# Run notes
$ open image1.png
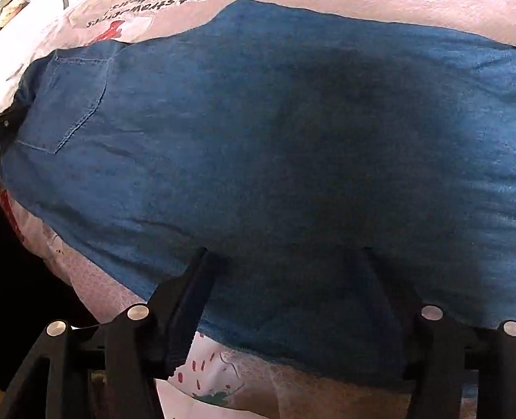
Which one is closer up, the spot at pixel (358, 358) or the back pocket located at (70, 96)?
spot at pixel (358, 358)

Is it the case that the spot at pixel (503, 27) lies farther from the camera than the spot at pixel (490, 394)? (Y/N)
Y

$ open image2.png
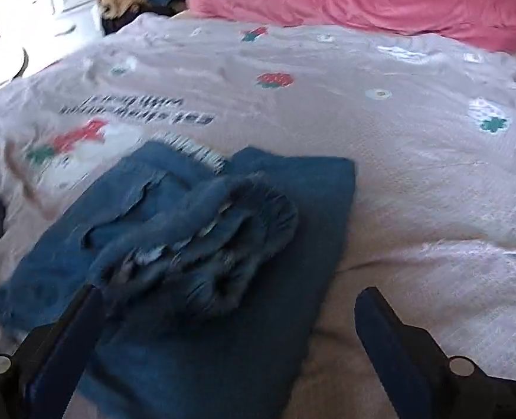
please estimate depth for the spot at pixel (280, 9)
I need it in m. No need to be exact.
0.79

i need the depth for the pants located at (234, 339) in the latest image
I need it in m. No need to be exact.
0.17

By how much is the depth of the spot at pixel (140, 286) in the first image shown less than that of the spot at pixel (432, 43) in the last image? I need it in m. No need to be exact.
0.41

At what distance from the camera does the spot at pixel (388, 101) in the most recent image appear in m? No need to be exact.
0.40

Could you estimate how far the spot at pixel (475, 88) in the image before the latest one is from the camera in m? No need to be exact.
0.12

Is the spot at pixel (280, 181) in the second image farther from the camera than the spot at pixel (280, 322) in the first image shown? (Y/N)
Y

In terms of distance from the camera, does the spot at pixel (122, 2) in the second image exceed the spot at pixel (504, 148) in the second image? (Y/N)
Y

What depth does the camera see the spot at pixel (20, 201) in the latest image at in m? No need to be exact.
0.30

